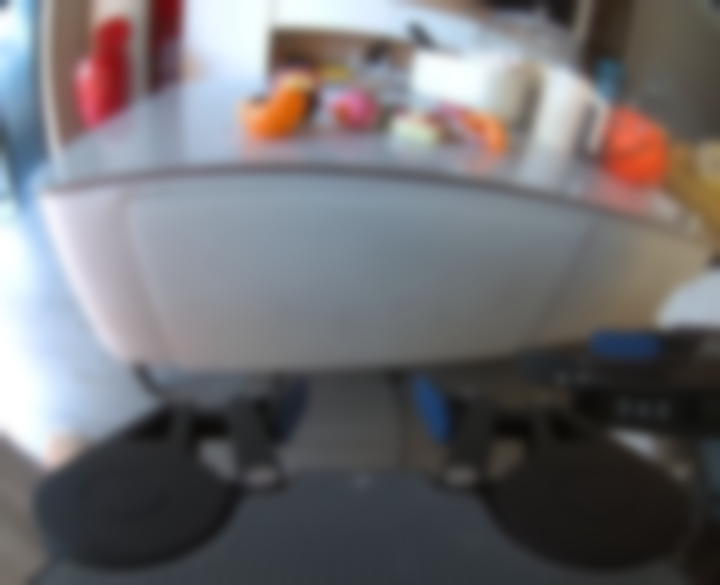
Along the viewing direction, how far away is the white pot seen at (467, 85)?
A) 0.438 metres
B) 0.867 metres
A) 0.438 metres

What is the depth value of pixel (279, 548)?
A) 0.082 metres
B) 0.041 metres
B) 0.041 metres

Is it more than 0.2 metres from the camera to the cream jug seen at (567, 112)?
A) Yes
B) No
A) Yes

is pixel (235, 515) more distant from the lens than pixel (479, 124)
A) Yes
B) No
B) No

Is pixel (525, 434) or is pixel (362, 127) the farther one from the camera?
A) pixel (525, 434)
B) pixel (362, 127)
B) pixel (362, 127)

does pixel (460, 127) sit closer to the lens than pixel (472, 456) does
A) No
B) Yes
A) No

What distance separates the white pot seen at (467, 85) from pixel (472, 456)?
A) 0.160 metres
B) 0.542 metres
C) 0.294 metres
B) 0.542 metres

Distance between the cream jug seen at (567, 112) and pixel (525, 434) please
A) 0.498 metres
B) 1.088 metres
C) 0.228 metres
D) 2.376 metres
A) 0.498 metres

